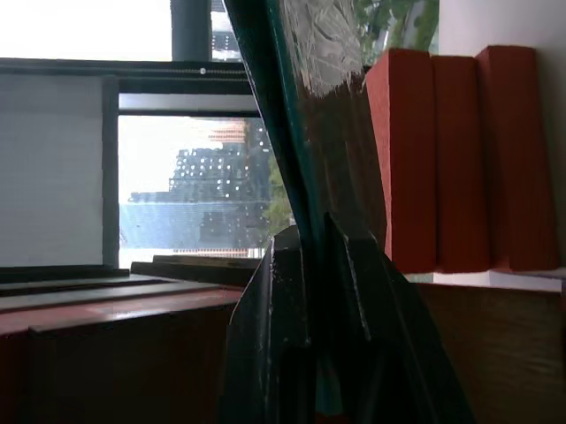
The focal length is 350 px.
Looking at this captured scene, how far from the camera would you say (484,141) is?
13.55 inches

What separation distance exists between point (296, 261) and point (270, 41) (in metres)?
0.045

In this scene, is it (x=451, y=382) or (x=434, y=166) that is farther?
(x=434, y=166)

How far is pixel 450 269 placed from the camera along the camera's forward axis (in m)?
0.332

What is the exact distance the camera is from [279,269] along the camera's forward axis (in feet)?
0.223

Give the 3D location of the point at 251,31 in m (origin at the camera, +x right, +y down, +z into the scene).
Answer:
(-0.006, -0.036, 0.069)

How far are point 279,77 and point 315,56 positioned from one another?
0.100 ft

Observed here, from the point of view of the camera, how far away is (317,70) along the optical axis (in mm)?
96

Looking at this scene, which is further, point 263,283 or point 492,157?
point 492,157

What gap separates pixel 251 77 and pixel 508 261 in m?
0.329

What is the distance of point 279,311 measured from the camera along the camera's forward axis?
61mm

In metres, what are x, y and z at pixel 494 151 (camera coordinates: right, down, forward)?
(0.202, -0.059, 0.330)

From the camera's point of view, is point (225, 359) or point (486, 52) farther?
point (486, 52)

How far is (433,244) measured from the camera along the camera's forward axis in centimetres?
33.7

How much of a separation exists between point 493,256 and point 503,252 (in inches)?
0.51

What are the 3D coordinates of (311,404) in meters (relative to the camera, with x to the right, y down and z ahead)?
(0.005, 0.034, 0.061)

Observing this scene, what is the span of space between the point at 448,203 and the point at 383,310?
314 millimetres

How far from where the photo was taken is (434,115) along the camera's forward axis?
35.2 centimetres

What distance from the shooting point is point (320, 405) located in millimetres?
76

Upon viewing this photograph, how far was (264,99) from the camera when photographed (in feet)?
0.233
